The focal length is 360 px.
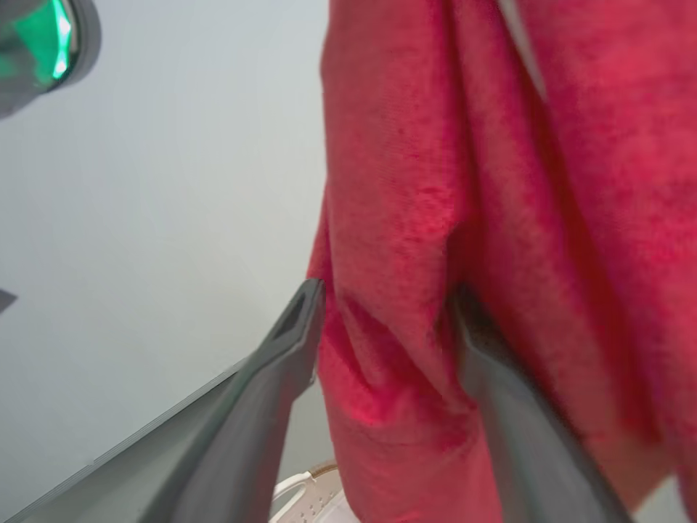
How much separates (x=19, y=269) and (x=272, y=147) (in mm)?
338

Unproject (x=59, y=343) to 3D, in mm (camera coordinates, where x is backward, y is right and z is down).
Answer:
(-440, -345, 99)

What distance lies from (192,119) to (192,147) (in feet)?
0.114

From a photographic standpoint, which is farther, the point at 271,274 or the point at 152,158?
the point at 271,274

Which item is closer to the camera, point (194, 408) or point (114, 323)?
point (114, 323)

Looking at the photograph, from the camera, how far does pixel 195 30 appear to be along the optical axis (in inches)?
16.87

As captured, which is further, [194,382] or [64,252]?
[194,382]

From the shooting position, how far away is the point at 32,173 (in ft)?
1.269

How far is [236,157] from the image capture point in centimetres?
51.7

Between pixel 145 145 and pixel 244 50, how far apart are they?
0.179 meters

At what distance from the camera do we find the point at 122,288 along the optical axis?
469mm

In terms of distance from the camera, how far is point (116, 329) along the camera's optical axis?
1.577ft

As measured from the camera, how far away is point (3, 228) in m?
0.385

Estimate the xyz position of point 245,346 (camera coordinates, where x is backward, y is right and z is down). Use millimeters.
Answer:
(-644, -181, 151)

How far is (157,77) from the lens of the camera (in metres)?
0.420

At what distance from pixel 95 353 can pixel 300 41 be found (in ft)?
1.671

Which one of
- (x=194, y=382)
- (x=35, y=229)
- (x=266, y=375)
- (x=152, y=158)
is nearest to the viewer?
(x=266, y=375)

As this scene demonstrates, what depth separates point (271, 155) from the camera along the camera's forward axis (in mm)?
554

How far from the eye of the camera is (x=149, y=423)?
1.849ft

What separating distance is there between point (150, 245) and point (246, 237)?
0.138 meters

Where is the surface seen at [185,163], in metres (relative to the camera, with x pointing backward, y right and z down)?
(-0.471, -0.208, -0.125)

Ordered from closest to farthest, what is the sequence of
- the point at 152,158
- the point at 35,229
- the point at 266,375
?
the point at 266,375 < the point at 35,229 < the point at 152,158

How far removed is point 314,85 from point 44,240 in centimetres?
40.8
